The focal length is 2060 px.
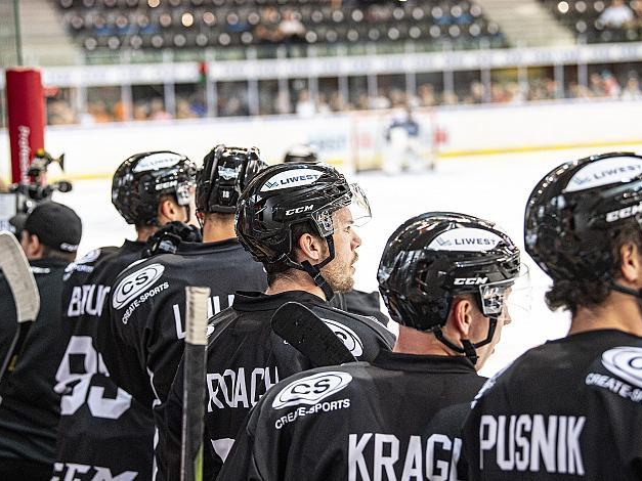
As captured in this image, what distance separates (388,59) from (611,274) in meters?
33.7

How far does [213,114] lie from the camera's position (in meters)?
34.2

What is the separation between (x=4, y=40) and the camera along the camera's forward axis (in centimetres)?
1323

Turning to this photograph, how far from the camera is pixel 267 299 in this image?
4.38m

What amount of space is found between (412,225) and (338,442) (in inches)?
16.3

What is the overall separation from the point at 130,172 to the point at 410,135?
26.4 meters

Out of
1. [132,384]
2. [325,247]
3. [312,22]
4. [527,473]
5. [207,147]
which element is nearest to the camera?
[527,473]

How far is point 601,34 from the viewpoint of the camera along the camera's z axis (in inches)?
1533

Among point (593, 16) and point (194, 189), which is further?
point (593, 16)

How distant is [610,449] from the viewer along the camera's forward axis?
2.85m

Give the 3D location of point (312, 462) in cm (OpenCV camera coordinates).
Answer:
(-1, 37, 346)

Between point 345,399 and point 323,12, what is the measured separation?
37.7 meters

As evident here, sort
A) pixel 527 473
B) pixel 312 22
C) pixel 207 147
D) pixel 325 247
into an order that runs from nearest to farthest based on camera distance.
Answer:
pixel 527 473, pixel 325 247, pixel 207 147, pixel 312 22

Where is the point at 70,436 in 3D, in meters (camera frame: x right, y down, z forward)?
(-0.73, 0.57, 6.00)

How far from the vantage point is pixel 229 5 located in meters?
40.8

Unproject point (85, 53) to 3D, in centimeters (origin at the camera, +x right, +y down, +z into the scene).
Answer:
(-400, -317, 3495)

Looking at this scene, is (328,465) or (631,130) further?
(631,130)

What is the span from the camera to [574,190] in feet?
10.1

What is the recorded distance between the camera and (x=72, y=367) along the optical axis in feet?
20.2

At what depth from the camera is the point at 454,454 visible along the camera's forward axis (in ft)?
10.7

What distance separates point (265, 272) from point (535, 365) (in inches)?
82.1

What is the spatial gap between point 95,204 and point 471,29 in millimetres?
15709

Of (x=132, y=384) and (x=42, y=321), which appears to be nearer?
(x=132, y=384)
